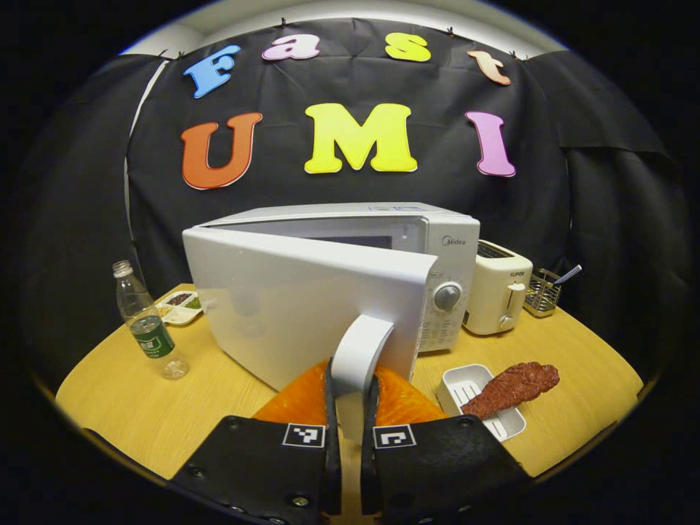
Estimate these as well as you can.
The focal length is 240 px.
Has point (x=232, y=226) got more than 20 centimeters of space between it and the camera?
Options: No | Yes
Yes
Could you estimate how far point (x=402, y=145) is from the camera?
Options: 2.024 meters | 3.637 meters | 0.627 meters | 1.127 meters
0.627 meters
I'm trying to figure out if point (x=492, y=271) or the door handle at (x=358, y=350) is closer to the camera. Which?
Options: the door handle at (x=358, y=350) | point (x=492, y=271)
the door handle at (x=358, y=350)
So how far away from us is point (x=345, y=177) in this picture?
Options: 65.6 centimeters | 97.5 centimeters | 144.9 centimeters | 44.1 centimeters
65.6 centimeters
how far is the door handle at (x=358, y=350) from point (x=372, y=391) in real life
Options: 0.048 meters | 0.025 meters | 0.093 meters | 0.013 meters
0.025 meters
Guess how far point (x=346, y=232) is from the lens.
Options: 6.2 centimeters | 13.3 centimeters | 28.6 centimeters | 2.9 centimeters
28.6 centimeters
